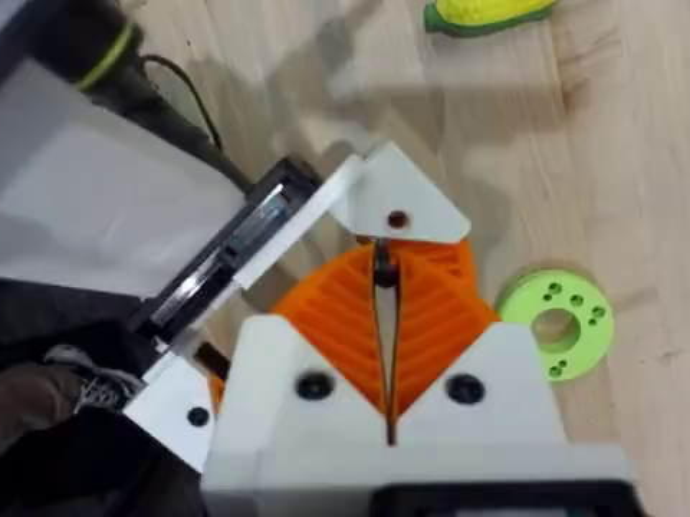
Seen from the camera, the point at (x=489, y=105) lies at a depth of 371 millimeters.
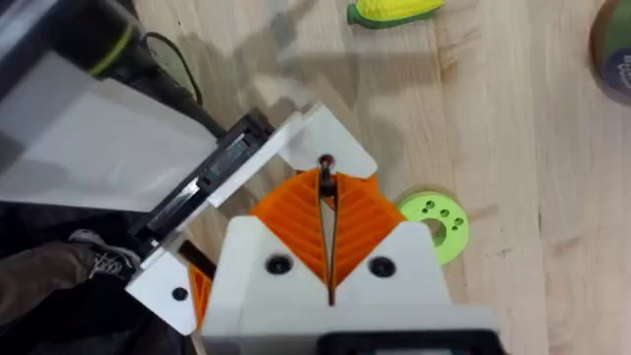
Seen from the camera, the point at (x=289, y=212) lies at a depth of 169 millimeters.
